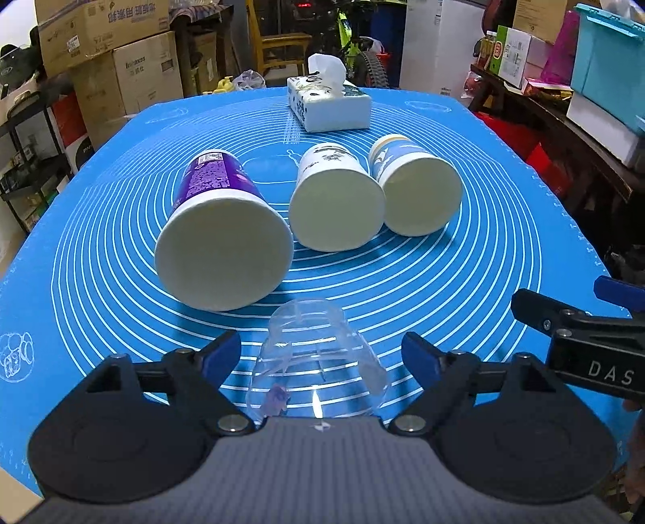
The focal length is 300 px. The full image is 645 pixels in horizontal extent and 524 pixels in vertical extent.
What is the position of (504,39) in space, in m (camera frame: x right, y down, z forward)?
(0.643, -0.794, 0.694)

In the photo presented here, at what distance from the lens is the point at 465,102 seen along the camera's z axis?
3.672ft

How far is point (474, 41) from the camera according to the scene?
3.184 ft

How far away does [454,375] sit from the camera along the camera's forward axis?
81mm

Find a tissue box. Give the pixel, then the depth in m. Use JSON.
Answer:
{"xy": [331, 105], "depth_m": 0.339}

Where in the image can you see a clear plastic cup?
(319, 363)

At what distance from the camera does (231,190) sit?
150 millimetres

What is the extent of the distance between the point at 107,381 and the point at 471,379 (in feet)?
0.377

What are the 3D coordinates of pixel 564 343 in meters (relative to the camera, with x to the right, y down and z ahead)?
(0.098, 0.032, 0.090)

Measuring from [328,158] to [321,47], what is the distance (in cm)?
152.5

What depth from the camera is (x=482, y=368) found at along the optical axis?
0.279ft

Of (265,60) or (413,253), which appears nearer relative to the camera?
(413,253)

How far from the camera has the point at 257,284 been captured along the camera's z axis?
0.590 ft

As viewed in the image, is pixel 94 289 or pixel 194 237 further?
pixel 94 289

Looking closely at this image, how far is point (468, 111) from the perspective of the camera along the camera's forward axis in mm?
480

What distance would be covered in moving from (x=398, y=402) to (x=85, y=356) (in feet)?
0.687

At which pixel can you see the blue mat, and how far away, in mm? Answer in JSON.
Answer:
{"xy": [464, 258], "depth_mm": 221}

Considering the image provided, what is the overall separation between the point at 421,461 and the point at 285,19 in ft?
10.511

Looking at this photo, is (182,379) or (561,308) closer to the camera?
(182,379)

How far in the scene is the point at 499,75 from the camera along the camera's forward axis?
31.23 inches
